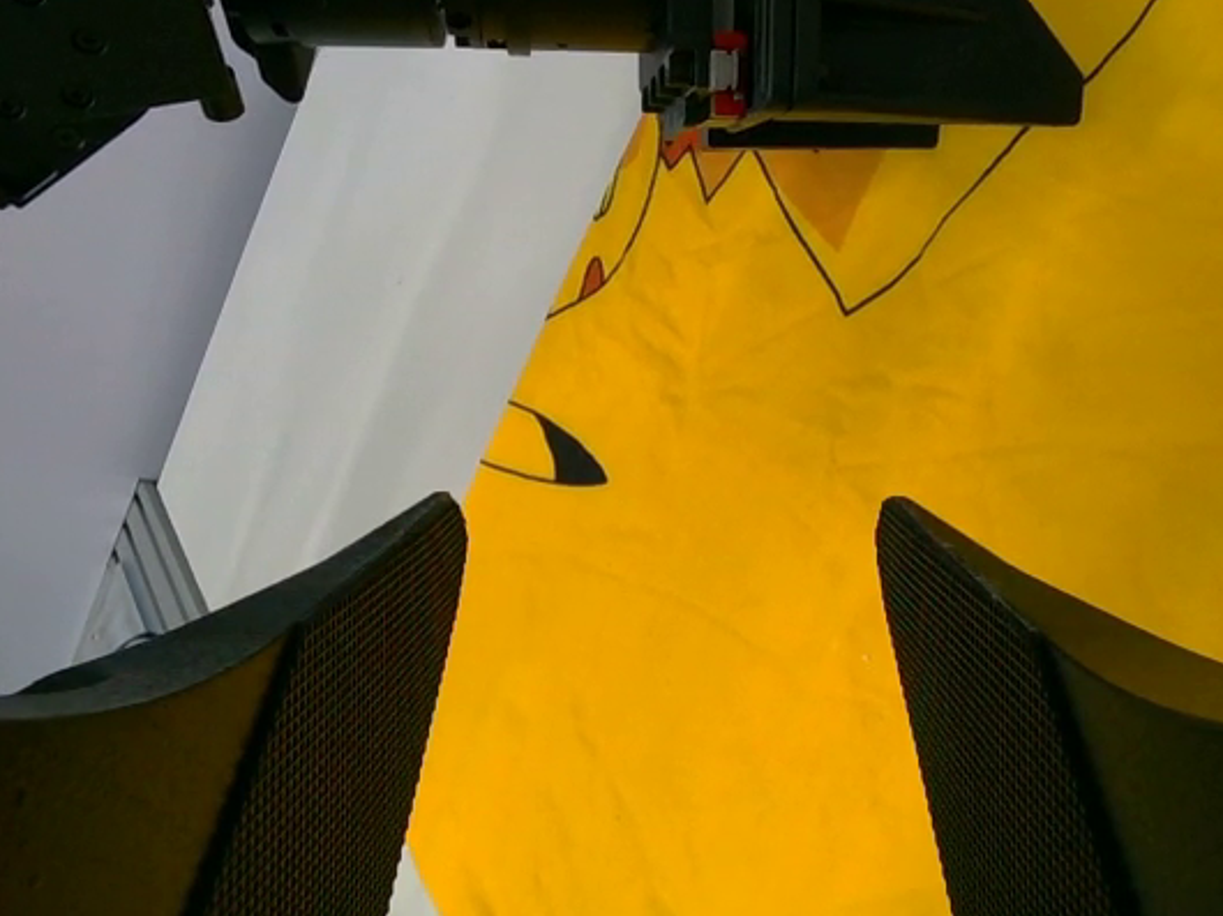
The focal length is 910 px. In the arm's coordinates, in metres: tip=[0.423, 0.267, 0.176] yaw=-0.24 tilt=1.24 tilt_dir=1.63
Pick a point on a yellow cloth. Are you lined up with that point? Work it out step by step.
Yellow cloth: pixel (1136, 368)
Where the gripper would land if lowered vertically: (1008, 570)
Offset right in the picture ~ 0.041 m
Offset up in the picture ~ 0.052 m
Picture right, in the arm's axes = (cos(yaw), sin(yaw)) = (cos(-0.24), sin(-0.24)) = (0.971, -0.238)
Picture up, in the arm's axes = (-sin(yaw), cos(yaw)) = (0.238, 0.971)
Move = offset right * picture right + offset up * picture up = 0.041 * (0.971, -0.238) + 0.052 * (0.238, 0.971) = (0.052, 0.041) m
Target = tip + move = (0.423, 0.267) + (0.052, 0.041) = (0.475, 0.308) m
Distance to move = sqrt(0.052**2 + 0.041**2) = 0.066 m
Lined up (within 0.02 m)? 0.066 >= 0.02, so no
